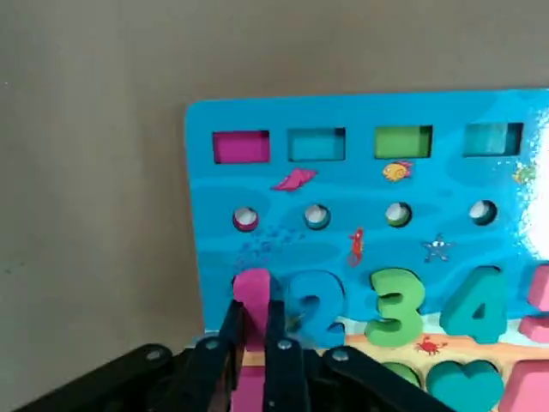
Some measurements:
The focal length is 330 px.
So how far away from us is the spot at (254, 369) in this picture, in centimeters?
17.4 cm.
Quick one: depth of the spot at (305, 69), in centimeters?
14.3 cm.
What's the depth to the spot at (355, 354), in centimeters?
10.2 cm.
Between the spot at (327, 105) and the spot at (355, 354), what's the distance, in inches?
3.8 in.
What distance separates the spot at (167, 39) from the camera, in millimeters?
141 mm.
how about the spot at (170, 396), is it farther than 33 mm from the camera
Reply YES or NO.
YES.
